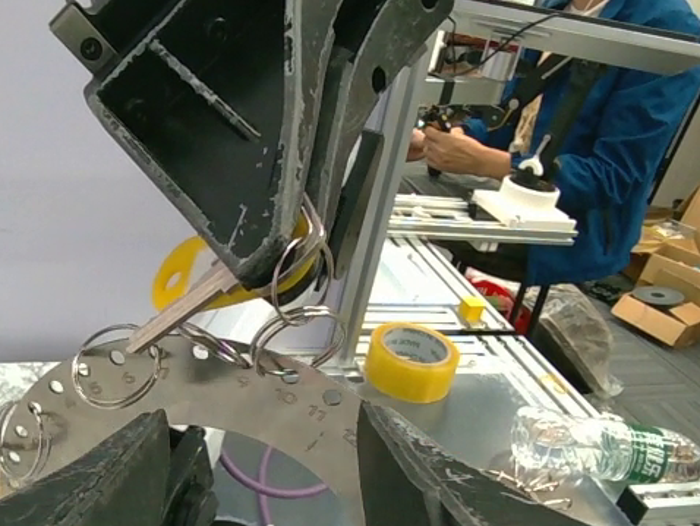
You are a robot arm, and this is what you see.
If the bottle located at column 601, row 447 and the tape roll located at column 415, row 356 were packed into a tray keeping their left-to-right order from the photo, which end would the bottle located at column 601, row 447 go in, right or left?
Right.
Reading the image line by line, starting at the top like a page of text, which of the tape roll or the bottle located at column 601, row 447 comes earlier?
The tape roll.
Does a band rising from the image's bottom edge touch the bottle located at column 601, row 447 before it touches the tape roll?
Yes.
If this picture were projected onto a translucent screen, which side would the bottle located at column 601, row 447 be on for someone watching from behind it: left or right?
Left.
